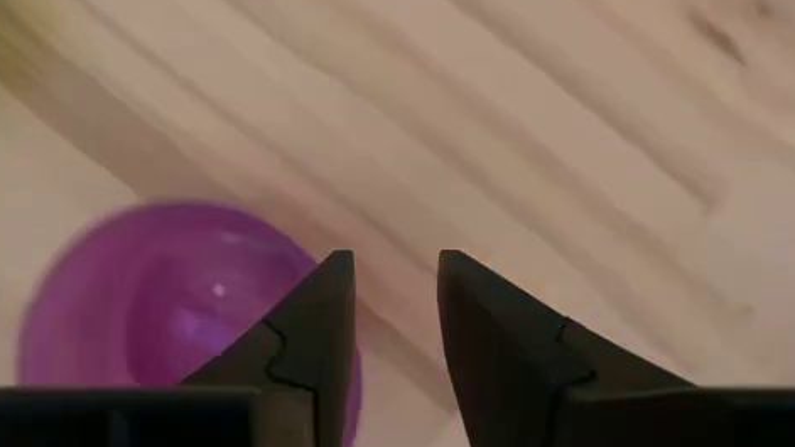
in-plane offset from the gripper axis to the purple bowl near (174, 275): 0.085 meters to the left / 0.064 meters down
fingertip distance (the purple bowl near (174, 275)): 0.149 meters
